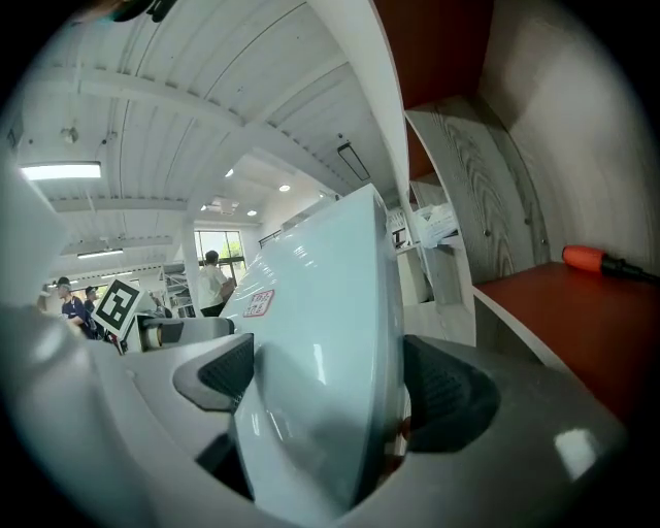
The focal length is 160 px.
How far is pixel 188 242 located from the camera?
243.4 cm

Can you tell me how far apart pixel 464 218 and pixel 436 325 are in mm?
557

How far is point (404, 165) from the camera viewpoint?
1.284 m

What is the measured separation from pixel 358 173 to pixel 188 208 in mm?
3227

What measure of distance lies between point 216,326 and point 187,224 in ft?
12.143

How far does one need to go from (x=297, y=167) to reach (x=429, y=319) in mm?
2529

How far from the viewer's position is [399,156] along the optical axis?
1320mm

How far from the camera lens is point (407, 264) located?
1.215 m

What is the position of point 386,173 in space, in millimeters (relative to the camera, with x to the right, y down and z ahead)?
(1372, -2168, 3418)

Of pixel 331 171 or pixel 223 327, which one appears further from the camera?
pixel 331 171

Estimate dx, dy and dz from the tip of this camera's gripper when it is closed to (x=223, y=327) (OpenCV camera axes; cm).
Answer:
(-9.5, 1.0, 1.9)

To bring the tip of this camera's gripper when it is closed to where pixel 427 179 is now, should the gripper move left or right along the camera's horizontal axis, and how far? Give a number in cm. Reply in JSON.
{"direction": "right", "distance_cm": 30.8}

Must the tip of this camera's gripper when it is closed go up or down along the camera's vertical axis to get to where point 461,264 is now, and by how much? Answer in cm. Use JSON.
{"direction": "up", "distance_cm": 4.2}

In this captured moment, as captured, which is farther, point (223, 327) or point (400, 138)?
point (400, 138)

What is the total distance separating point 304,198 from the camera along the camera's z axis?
21.165 feet

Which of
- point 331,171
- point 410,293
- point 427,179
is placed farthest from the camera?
point 331,171

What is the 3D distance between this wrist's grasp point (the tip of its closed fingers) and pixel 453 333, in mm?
586

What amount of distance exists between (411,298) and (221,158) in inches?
106.85

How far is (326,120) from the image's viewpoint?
63.84 inches

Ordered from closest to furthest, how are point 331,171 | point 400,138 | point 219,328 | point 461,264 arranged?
point 219,328
point 461,264
point 400,138
point 331,171

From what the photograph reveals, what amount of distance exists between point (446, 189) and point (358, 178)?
12.600 feet

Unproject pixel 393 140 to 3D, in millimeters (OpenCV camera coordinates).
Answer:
(625, -1202, 1256)

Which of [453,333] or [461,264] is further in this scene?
[461,264]

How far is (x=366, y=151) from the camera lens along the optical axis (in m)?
2.450

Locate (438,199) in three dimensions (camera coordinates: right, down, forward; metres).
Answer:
(0.327, -0.188, 0.397)

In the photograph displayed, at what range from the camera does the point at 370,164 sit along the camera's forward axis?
9.546 ft

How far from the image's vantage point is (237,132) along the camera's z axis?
124.7cm
